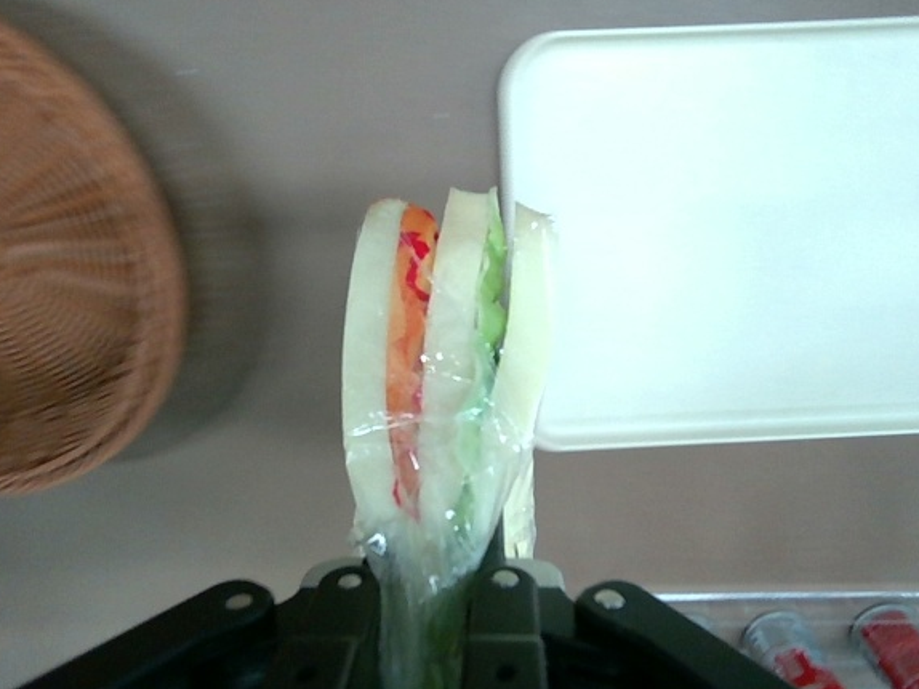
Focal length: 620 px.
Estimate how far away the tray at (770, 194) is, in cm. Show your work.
Real span ≈ 27.0 cm
Edges: (748, 25), (766, 438)
Span in pixels = √((766 - 748)² + (438 - 25)²) = 413 px
Depth = focal length · real span / span in pixels = 620 · 27.0 / 413 = 40.5 cm
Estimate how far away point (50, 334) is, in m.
0.397
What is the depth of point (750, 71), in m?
0.358
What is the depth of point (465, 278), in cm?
14.3
